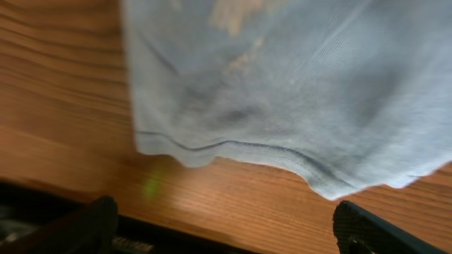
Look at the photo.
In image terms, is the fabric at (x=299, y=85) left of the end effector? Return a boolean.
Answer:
false
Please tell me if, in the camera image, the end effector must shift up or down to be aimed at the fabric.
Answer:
up
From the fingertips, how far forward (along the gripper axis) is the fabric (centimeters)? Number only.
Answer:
3.5
